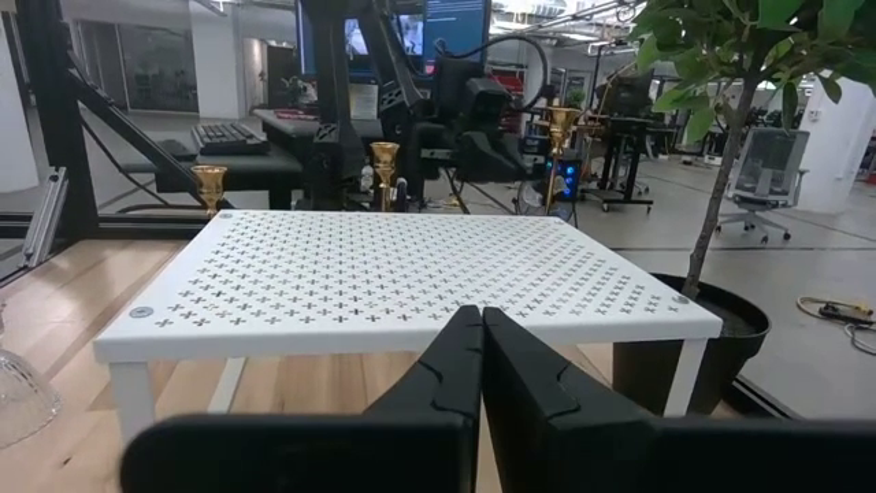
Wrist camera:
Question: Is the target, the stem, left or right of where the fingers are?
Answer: Right.

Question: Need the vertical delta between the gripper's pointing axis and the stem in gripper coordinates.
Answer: Up 5.3 centimeters.

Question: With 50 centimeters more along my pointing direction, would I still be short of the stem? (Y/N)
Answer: N.

